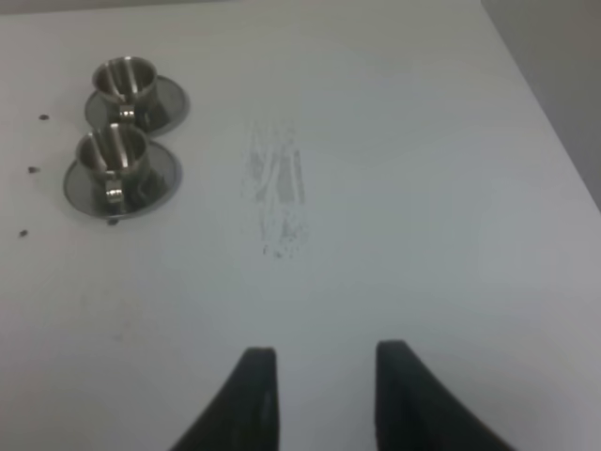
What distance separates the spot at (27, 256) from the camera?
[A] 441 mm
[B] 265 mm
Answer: [A] 441 mm
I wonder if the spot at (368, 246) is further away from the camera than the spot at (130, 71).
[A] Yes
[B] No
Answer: [B] No
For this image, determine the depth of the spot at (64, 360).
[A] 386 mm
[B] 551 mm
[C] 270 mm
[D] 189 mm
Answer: [A] 386 mm
